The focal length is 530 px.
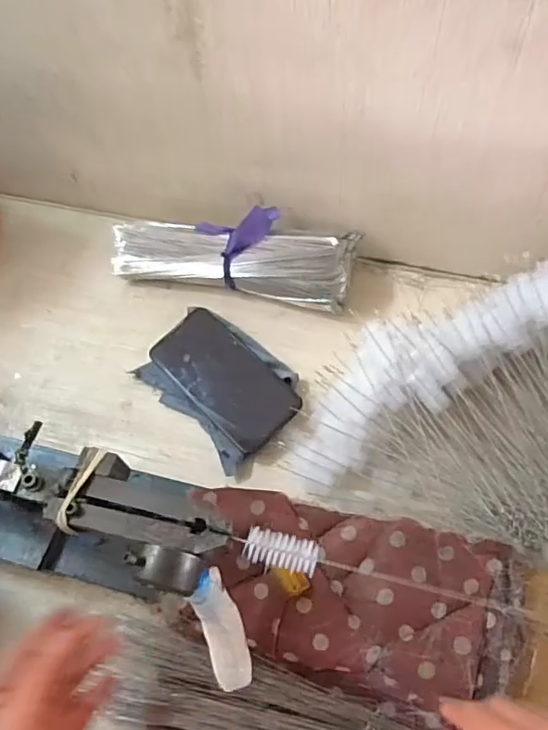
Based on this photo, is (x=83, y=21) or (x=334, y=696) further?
(x=83, y=21)

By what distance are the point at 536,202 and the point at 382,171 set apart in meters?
0.146

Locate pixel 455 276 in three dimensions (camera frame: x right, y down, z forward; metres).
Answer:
(0.206, -0.096, 0.609)

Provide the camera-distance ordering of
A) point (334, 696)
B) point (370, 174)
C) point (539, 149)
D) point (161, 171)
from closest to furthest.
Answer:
point (334, 696), point (539, 149), point (370, 174), point (161, 171)

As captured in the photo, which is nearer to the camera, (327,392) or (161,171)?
(327,392)

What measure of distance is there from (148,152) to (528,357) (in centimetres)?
44.1

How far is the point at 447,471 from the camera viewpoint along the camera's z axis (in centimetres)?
46.2

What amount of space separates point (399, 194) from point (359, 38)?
0.145m

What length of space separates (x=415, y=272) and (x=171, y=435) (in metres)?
0.328

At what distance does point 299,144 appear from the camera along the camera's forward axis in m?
0.539

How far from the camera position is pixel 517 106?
445 millimetres

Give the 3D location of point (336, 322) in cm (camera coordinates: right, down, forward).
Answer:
(6.6, -4.1, 56.7)

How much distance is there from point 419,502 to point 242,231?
32.1 cm

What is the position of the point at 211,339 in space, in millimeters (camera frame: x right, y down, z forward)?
(-62, -22, 554)

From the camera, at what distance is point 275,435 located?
50.8 cm

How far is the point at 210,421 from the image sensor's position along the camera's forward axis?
524 mm

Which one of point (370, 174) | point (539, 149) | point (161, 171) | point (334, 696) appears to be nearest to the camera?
point (334, 696)

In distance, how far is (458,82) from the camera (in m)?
0.445

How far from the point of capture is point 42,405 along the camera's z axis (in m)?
0.563

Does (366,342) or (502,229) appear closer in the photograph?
(366,342)

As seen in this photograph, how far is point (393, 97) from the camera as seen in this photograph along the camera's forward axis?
471 millimetres

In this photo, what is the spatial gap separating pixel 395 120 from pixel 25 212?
47.1 centimetres

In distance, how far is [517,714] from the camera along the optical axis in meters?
0.282
